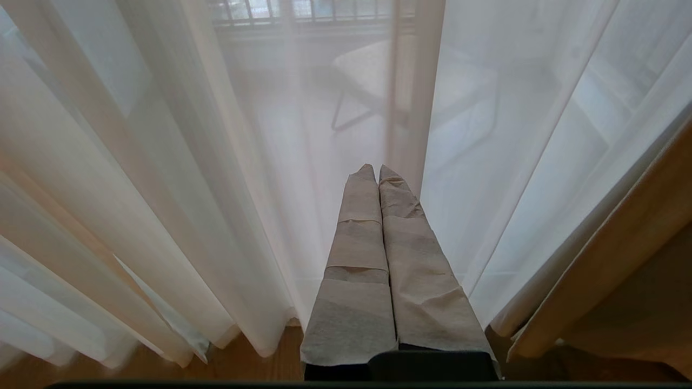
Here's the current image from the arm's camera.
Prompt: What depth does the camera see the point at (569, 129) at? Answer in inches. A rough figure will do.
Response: It's roughly 22 inches from the lens.

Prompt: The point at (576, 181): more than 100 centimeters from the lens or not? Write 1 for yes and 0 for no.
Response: 0

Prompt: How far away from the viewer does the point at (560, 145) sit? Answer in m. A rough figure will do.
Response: I'd estimate 0.58 meters.

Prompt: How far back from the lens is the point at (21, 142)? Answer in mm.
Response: It's roughly 467 millimeters from the lens.

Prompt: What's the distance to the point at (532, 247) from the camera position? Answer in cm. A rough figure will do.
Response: Somewhere near 77 centimeters.

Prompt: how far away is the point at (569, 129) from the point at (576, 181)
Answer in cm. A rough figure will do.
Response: That's roughly 12 centimeters.

